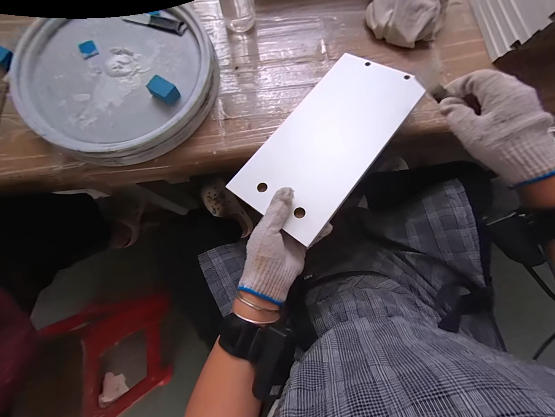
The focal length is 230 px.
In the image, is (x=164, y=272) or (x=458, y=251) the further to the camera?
(x=164, y=272)

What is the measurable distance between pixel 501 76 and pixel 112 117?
488 mm

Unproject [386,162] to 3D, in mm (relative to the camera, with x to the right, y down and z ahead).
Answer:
(400, -169, 857)

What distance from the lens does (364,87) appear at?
0.362m

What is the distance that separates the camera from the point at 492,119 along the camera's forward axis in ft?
0.808

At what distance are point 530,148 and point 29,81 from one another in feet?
2.148

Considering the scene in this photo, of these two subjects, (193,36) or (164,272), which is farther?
(164,272)

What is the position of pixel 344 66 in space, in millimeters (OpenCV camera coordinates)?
(107, -228, 376)

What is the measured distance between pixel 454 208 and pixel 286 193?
1.100 feet

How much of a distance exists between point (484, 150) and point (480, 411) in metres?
0.242

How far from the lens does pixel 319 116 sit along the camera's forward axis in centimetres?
36.3

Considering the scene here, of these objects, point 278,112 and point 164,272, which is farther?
point 164,272

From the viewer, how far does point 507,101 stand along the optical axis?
0.237 meters

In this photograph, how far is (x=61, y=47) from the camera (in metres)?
0.368

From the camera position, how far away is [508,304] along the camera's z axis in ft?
1.763

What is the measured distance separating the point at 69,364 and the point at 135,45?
2.427 ft

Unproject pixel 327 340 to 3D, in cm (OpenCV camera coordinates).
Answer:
(5.1, 13.4, 23.7)

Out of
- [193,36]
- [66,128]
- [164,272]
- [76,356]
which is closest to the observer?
[66,128]

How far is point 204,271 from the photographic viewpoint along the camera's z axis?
39.6 centimetres

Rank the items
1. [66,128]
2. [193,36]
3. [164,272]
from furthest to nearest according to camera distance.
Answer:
1. [164,272]
2. [193,36]
3. [66,128]

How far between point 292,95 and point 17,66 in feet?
1.386

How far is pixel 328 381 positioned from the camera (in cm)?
19.6

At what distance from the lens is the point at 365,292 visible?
1.167ft
